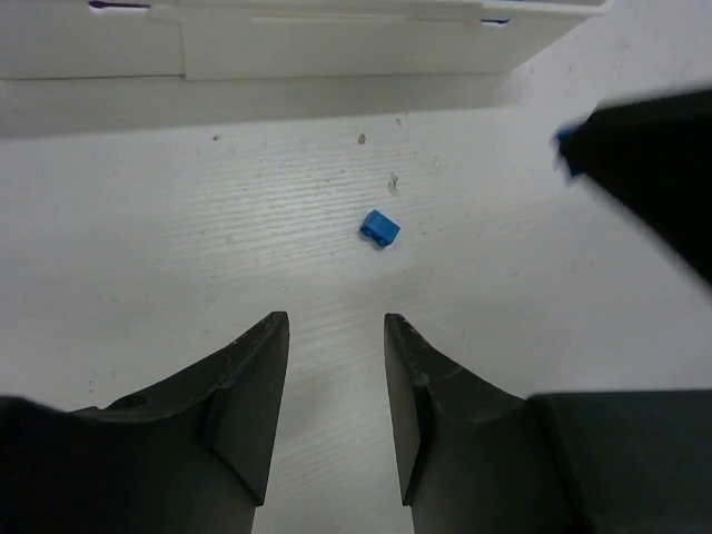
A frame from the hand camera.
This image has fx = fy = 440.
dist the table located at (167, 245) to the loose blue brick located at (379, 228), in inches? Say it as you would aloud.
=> four inches
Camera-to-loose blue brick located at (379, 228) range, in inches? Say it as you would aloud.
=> eight inches
